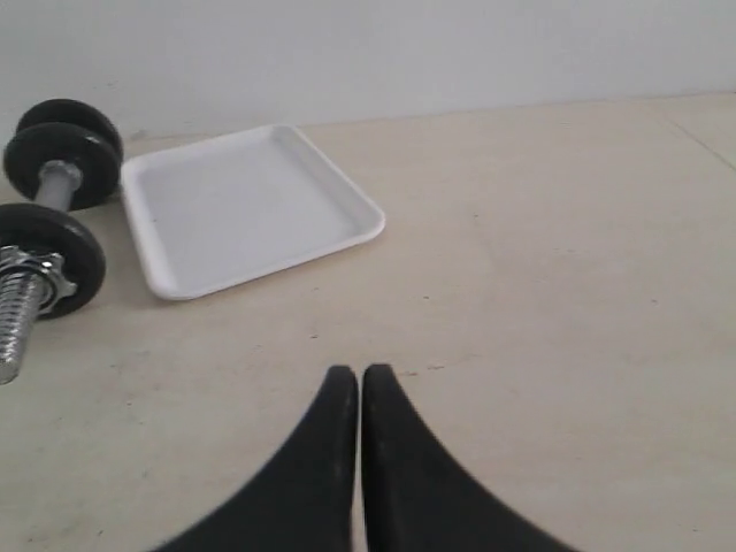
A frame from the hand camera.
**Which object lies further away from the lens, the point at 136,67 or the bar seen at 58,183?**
the point at 136,67

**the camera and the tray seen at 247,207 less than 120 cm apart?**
yep

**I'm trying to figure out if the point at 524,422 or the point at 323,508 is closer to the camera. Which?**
the point at 323,508

